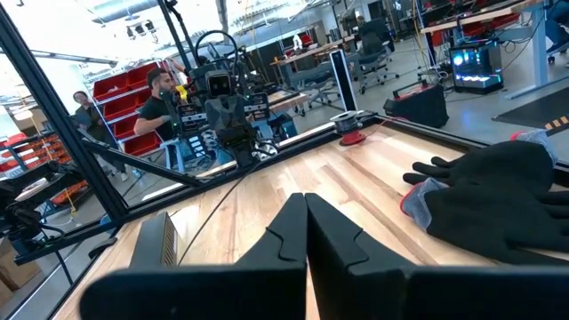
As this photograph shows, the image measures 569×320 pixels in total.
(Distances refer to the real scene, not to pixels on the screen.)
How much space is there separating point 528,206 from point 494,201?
29 mm

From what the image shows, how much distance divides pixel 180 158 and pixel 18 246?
2.21 metres

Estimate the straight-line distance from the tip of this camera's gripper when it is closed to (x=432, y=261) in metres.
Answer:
0.26

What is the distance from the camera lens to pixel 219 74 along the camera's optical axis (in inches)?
23.32

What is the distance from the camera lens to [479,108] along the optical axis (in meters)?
2.83

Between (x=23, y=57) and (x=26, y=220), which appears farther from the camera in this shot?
(x=26, y=220)

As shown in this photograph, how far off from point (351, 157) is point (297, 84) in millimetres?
4730

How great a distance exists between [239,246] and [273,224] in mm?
407

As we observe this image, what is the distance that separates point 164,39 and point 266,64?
6.014 ft

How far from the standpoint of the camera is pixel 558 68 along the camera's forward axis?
9.874ft

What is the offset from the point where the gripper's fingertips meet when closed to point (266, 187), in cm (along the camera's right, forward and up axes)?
(-4.6, 53.4, -4.1)

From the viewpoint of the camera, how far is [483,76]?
3157mm

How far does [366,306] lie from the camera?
5.4 centimetres

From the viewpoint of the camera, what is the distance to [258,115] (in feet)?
2.12

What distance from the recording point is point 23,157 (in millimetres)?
4037

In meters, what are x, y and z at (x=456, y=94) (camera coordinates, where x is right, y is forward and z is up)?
(2.071, 3.417, 0.777)

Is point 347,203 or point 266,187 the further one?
point 266,187

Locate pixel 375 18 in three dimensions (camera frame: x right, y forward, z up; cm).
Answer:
(162.3, 500.5, 246.4)

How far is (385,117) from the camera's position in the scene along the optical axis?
0.77 metres

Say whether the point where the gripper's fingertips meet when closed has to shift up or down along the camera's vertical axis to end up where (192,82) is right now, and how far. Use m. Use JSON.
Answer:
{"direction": "up", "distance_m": 0.193}

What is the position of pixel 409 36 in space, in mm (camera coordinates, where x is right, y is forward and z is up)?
(2313, 5234, 2239)

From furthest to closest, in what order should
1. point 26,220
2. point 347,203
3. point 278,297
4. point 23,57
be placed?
point 26,220 → point 23,57 → point 347,203 → point 278,297

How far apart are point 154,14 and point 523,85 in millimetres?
5292

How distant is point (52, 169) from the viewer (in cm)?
78.7

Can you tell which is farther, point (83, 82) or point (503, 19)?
point (83, 82)

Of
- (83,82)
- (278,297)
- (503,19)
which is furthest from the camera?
(83,82)

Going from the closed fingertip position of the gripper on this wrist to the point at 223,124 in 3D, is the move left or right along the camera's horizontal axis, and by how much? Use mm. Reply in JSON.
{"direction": "left", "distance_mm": 127}
